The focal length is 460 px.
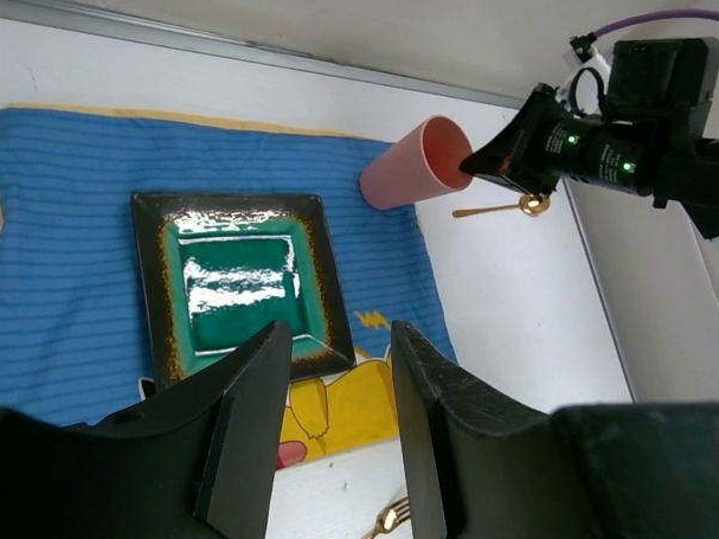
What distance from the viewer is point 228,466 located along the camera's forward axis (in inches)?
3.06

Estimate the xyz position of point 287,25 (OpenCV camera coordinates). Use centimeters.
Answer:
(-9.2, -31.0, 59.0)

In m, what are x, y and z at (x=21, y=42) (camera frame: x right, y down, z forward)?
(-0.327, -0.220, 0.447)

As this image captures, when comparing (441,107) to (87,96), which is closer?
(87,96)

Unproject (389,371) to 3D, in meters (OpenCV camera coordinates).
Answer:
(0.035, 0.120, 0.545)

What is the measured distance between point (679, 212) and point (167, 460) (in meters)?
0.90

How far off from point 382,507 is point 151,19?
1.989ft

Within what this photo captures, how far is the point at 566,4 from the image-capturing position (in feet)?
2.22

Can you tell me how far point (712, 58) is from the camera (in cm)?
34.0

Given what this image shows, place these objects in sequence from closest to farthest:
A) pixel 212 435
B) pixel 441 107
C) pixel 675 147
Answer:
pixel 212 435
pixel 675 147
pixel 441 107

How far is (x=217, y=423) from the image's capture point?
7.3 cm

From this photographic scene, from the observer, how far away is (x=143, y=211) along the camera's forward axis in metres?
0.44

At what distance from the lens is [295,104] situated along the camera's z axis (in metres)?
0.59

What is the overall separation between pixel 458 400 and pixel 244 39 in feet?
2.04

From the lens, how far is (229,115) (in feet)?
1.76

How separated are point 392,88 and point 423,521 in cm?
69.2

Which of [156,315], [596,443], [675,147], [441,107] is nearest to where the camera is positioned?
[596,443]

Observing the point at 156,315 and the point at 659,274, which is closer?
the point at 156,315

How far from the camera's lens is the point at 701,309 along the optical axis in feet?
2.42

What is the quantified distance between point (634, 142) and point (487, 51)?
43.5 centimetres

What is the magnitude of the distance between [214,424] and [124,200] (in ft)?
1.42

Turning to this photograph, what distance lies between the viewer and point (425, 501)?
8.0 cm

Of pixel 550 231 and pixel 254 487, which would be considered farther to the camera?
pixel 550 231
